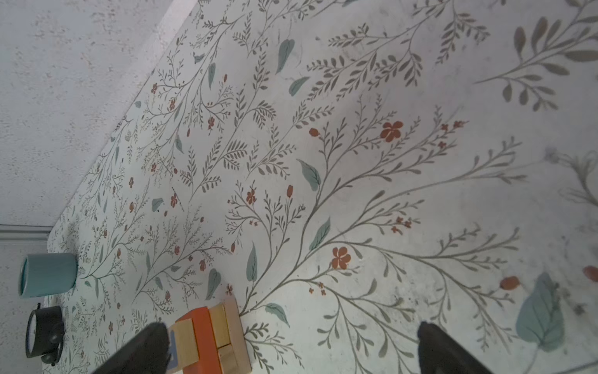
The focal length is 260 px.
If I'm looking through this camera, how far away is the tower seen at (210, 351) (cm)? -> Close to 20.4 centimeters.
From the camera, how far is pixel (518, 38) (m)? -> About 0.145 meters from the camera.
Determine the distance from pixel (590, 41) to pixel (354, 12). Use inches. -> Roughly 5.6 inches.
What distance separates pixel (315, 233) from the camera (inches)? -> Pixel (315, 233) sits about 8.0 inches away.
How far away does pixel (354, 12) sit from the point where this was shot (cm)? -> I'd estimate 21.1 centimeters.
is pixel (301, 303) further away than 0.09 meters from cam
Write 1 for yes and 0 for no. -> 1
